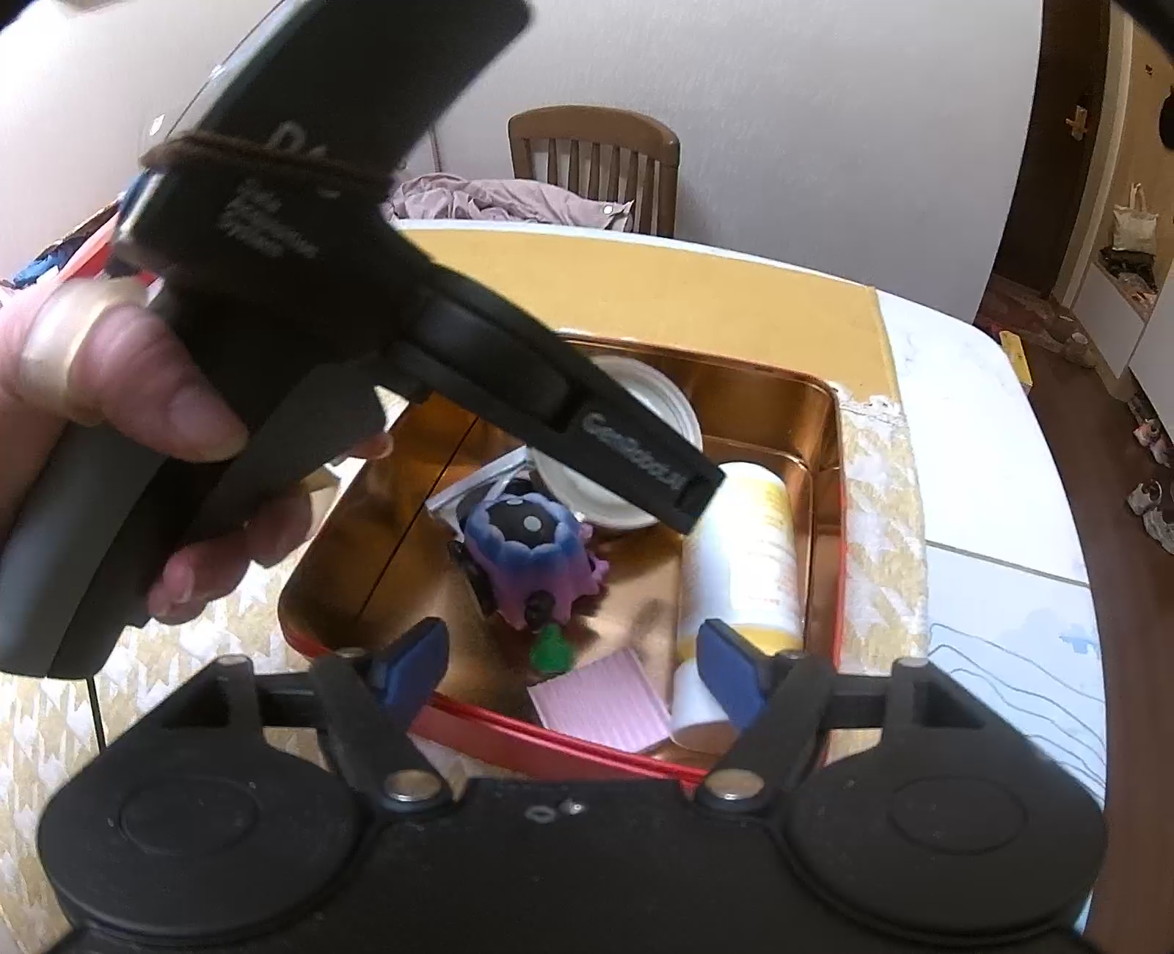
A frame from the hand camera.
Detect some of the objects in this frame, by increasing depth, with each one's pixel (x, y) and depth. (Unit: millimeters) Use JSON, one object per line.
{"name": "round white container", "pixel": [739, 567], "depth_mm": 181}
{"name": "purple blue toy", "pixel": [525, 558], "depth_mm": 184}
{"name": "green plastic piece", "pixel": [550, 654], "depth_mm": 201}
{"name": "round white container", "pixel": [595, 505], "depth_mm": 219}
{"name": "pink cloth", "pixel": [439, 196], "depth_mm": 899}
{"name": "wooden chair", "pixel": [615, 154], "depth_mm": 926}
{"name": "yellow box", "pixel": [1010, 343], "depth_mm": 1095}

